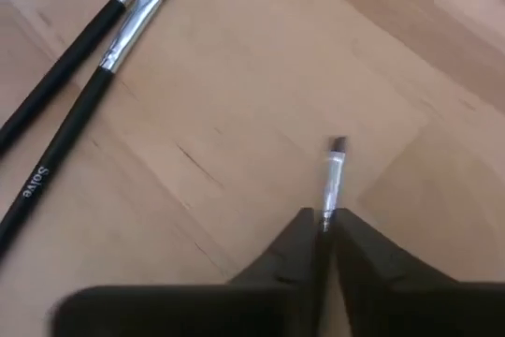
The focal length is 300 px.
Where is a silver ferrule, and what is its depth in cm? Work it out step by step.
Position in the image: (338, 155)
Opposite edges: (327, 229), (337, 152)
Span in pixels = sqrt((337 - 327)^2 + (229 - 152)^2) = 78 px
Real span: about 2.7 cm
Distance from the camera = focal length * real span / span in pixels = 300 * 2.7 / 78 = 10.4 cm
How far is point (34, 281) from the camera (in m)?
0.10
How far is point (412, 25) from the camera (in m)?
0.12
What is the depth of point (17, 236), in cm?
9.9
